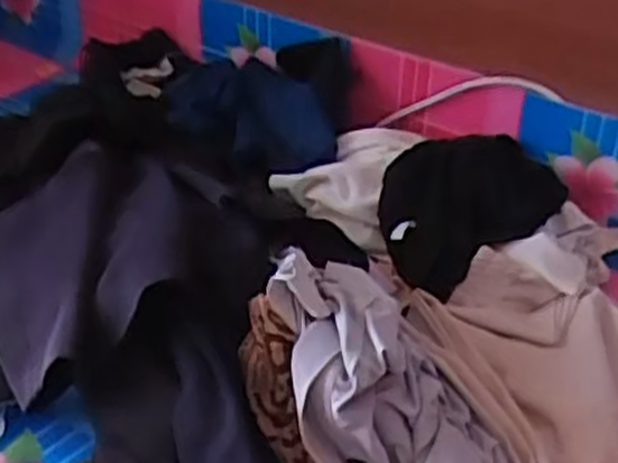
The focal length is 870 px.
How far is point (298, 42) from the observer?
47.81 inches

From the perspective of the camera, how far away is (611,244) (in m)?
0.953

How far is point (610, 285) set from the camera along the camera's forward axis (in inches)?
36.54

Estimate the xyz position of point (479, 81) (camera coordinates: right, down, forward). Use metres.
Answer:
(0.199, -0.173, 1.014)

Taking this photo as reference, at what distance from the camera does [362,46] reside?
1.140m

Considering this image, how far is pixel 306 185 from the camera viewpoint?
98.6cm

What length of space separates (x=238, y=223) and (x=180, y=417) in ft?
0.616

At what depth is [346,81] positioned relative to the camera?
120.2 cm

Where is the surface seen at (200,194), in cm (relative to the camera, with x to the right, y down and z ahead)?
(-9.3, -3.1, 77.2)

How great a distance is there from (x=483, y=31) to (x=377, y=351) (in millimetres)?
520

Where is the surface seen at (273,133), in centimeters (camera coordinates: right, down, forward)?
(-4.4, -12.2, 112.5)

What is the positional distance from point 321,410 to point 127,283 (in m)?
0.176

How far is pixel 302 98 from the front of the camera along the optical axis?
1123 mm

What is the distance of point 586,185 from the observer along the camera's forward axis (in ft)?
3.168

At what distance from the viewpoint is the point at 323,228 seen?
0.788 m

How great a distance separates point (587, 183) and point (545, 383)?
0.296 m

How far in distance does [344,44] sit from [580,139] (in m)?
0.352

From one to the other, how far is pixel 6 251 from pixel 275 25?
1.975 ft
